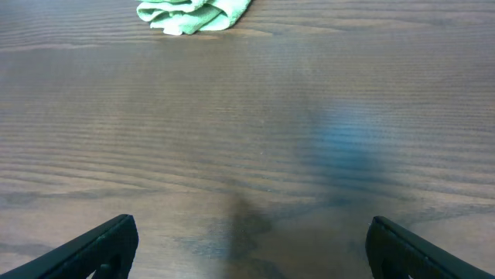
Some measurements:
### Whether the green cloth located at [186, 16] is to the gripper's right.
Nope.

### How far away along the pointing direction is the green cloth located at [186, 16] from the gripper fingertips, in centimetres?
24.5 centimetres.

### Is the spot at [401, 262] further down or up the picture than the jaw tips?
Down.

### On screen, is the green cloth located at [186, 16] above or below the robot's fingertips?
Above.

